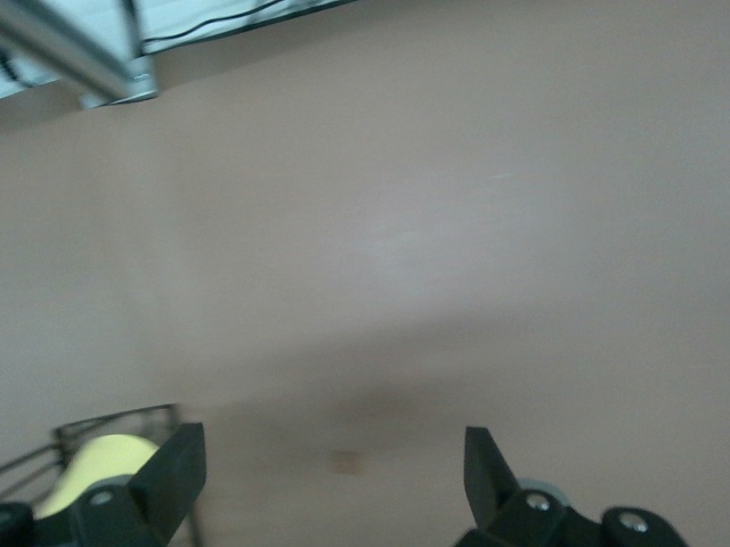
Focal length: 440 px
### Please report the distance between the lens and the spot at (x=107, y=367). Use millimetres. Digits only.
465

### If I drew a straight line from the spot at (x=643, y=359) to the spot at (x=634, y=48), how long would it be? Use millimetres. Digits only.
299

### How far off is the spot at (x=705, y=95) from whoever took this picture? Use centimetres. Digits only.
41.4

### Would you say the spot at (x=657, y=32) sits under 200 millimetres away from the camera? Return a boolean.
false

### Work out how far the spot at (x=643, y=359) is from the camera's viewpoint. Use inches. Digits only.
16.4

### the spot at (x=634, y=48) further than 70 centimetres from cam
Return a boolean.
false

